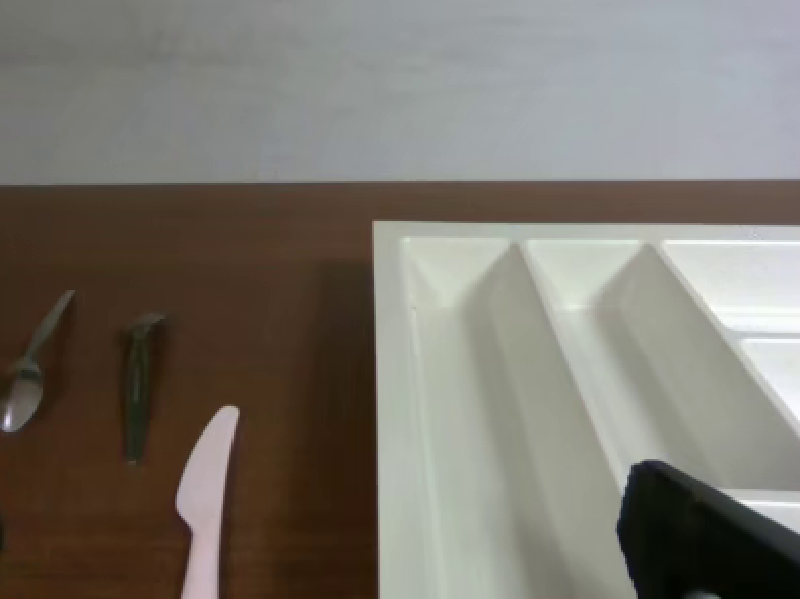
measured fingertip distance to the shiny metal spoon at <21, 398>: 30.7 centimetres.
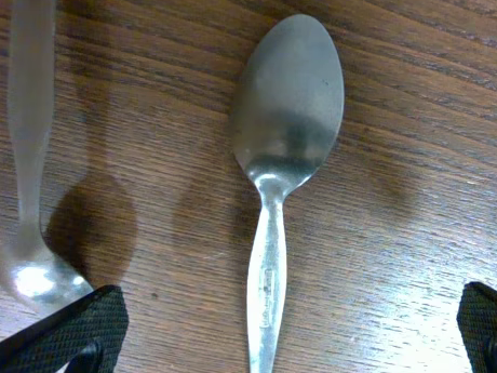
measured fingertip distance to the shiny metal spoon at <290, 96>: 5.5 centimetres.
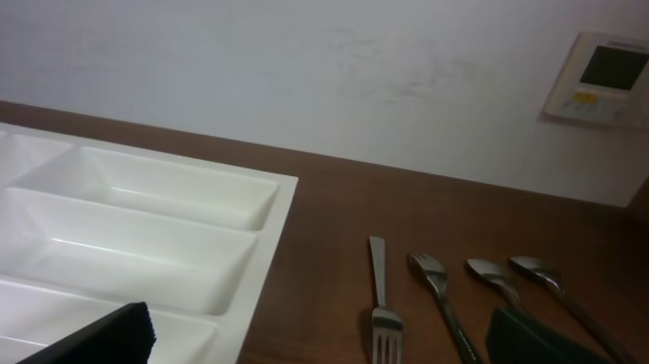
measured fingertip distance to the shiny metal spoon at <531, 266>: 41.5 centimetres.
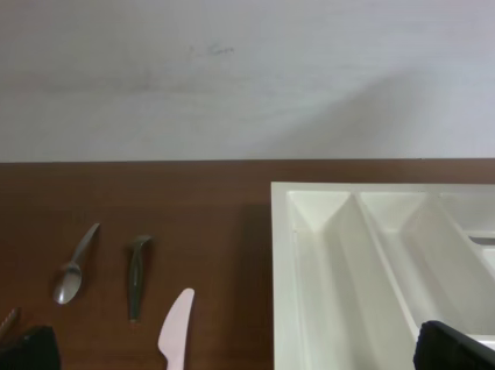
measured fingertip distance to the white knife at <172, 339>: 22.8 centimetres.
